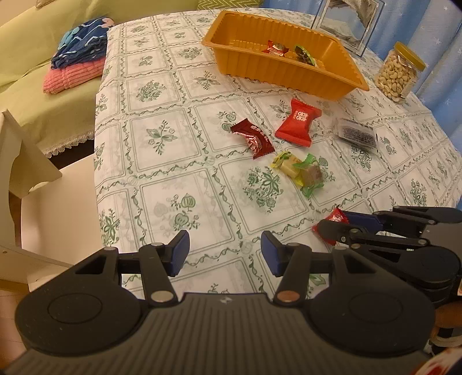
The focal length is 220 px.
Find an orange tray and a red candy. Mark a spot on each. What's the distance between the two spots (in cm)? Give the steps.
Orange tray: at (238, 38), depth ~ 39.4 cm
Red candy: at (260, 146), depth ~ 24.3 cm
Gap in the image plane ~ 27.3 cm
Depth gap = 39.4 - 24.3 = 15.1 cm
Total distance = sqrt(gap in the image plane**2 + depth gap**2) = sqrt(27.3**2 + 15.1**2) = 31.2 cm
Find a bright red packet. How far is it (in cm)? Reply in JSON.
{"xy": [294, 129], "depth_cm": 25.6}
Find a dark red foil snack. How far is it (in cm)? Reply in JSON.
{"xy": [275, 48], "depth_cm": 33.9}
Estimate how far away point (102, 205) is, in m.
0.20
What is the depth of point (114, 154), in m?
0.23
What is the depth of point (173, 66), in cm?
32.6
